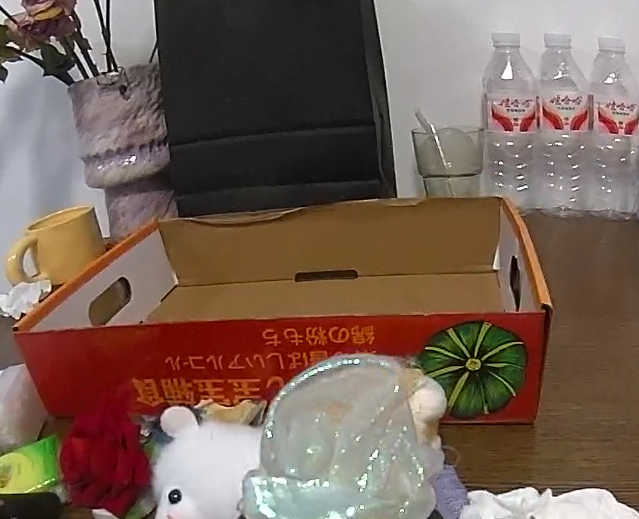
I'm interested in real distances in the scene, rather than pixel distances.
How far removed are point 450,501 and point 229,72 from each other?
540 mm

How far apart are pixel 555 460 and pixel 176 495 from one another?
0.19 m

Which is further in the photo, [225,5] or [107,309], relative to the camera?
[225,5]

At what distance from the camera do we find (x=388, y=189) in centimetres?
65.1

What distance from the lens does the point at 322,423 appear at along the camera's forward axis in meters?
0.13

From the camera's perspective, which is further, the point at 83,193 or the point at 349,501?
the point at 83,193

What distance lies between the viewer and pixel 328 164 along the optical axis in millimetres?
629

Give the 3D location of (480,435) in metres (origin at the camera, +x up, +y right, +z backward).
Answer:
(-0.093, 0.088, -0.287)

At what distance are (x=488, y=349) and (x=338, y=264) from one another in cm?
25.8

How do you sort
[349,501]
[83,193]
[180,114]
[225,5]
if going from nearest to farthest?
[349,501] → [225,5] → [180,114] → [83,193]

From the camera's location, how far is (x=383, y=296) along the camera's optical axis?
1.553 ft

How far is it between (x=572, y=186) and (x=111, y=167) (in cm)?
57.1

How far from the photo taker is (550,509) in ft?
0.62

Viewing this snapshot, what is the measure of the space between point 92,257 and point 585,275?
1.833 feet

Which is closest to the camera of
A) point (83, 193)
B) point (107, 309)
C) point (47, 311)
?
point (47, 311)

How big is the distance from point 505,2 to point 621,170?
24.7cm

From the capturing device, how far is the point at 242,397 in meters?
0.32

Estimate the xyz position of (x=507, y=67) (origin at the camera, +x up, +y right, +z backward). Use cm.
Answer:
(23.6, 21.4, -61.7)

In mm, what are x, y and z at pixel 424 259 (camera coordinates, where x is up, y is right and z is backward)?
(1, 93, -501)

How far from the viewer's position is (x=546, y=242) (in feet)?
1.86

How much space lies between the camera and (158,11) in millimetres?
624

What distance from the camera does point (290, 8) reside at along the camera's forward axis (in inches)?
23.06

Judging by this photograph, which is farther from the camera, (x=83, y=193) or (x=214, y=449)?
(x=83, y=193)
